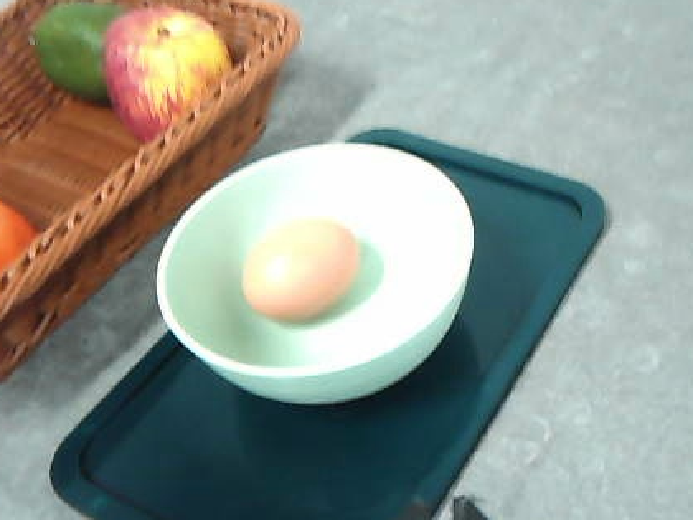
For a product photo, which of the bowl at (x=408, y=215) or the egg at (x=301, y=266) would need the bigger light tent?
the bowl
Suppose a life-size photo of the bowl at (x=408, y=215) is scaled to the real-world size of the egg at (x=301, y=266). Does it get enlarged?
no
